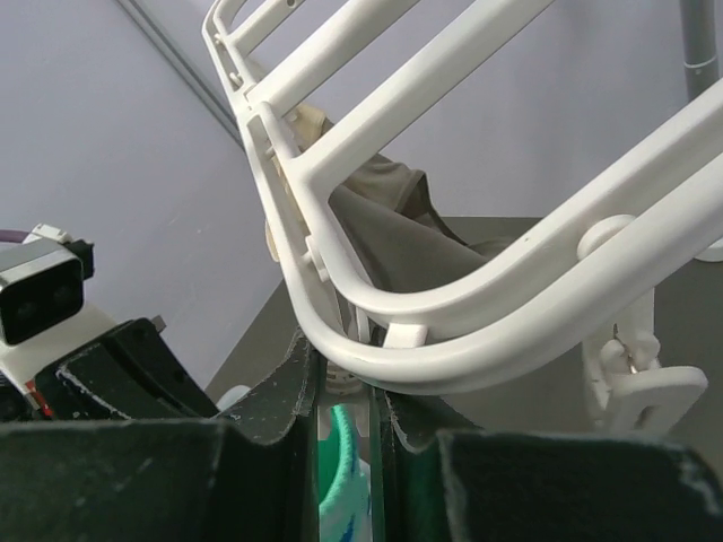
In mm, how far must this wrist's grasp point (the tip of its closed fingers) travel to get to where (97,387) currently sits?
147

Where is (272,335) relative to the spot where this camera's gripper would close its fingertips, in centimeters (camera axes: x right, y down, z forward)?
(-17.7, 10.5, 75.3)

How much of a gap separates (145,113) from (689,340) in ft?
3.098

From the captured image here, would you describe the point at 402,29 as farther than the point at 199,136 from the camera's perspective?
No

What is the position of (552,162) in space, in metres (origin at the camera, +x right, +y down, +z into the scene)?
(0.274, -0.161, 0.630)

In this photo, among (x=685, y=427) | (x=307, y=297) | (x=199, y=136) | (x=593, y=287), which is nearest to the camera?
(x=593, y=287)

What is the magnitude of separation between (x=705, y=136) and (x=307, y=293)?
0.093 metres

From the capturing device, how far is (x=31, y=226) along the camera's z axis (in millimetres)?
743

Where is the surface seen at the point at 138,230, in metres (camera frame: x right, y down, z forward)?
(-0.439, -0.086, 0.867)

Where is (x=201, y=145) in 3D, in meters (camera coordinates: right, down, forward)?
(-0.339, -0.275, 0.934)

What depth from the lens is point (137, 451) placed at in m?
0.032

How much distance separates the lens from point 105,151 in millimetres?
809

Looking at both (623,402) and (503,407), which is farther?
(503,407)

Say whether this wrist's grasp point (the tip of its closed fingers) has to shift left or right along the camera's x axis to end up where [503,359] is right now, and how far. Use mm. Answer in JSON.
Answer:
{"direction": "right", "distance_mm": 30}

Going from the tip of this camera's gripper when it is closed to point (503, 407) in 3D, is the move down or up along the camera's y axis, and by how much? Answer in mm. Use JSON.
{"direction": "down", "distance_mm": 145}

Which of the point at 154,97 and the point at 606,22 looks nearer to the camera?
the point at 606,22

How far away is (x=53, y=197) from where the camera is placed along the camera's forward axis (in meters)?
0.760

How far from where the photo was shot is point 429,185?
81.2 centimetres

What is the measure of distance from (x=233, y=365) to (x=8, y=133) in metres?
0.555

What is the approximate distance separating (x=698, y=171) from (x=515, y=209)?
27.10 inches

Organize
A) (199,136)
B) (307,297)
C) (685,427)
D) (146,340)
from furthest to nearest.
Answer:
(199,136) → (685,427) → (146,340) → (307,297)

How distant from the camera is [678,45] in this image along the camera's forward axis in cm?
43.9

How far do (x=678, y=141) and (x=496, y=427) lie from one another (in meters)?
0.510

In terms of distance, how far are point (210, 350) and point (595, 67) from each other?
89.2cm

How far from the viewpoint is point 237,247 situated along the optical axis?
1.025 meters

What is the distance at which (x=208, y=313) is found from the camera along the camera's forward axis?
99.1 cm

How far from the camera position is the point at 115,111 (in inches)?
31.94
